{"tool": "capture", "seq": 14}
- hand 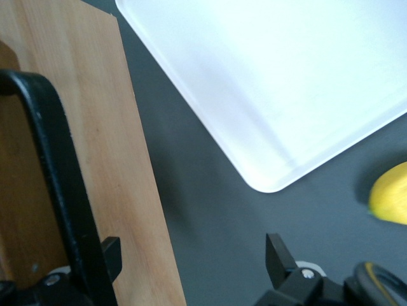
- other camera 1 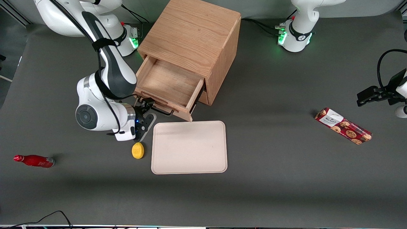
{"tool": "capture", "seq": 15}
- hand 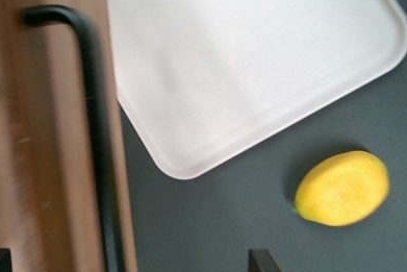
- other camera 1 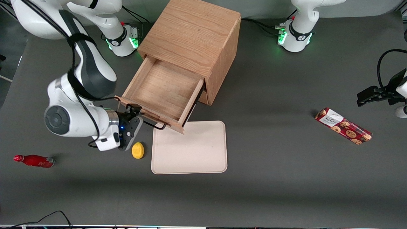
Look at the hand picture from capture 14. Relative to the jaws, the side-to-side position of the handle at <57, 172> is two inches to the left.
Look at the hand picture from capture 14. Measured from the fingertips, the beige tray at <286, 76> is nine inches away.
